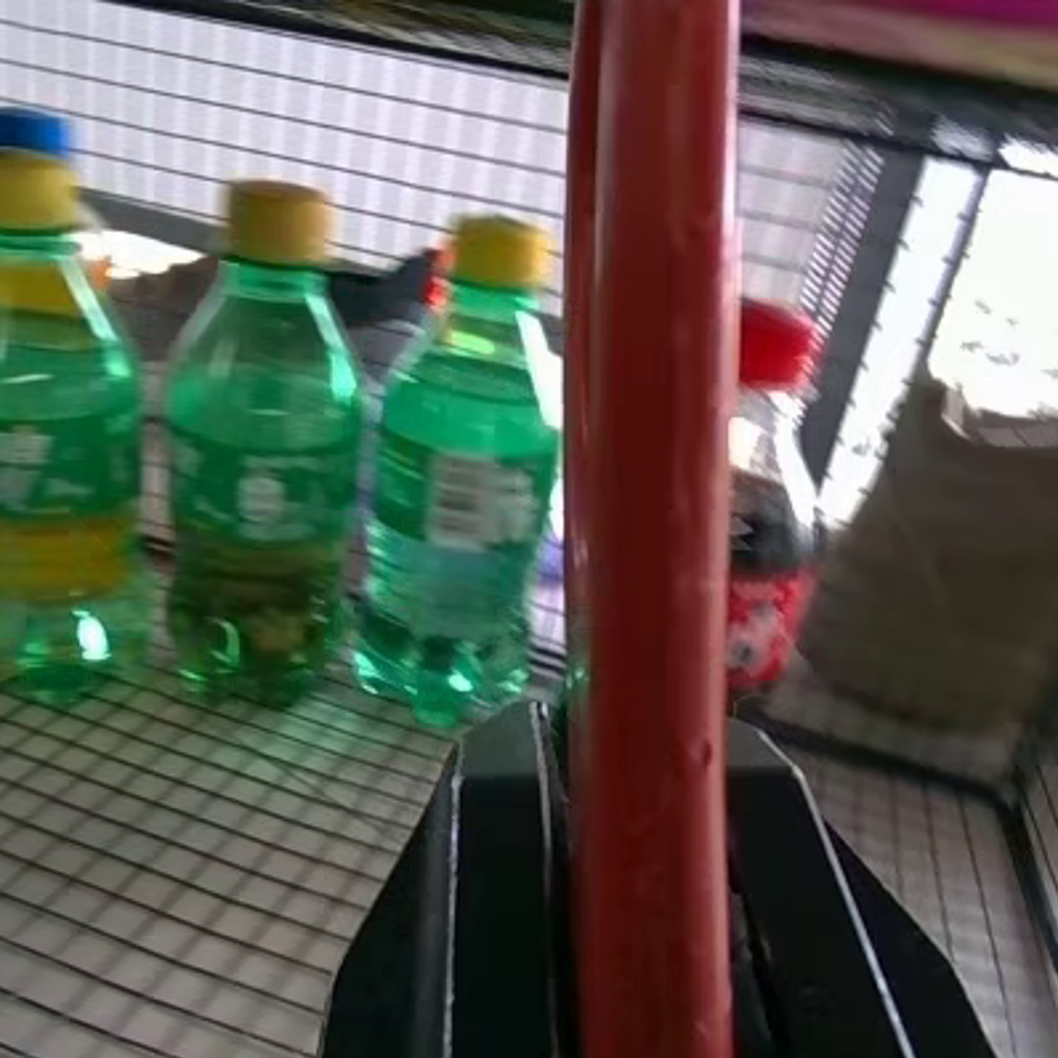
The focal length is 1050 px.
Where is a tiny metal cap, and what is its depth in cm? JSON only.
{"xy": [277, 224], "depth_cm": 28.7}
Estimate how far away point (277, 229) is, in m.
0.288
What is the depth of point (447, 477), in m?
0.307
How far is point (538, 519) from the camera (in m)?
0.320
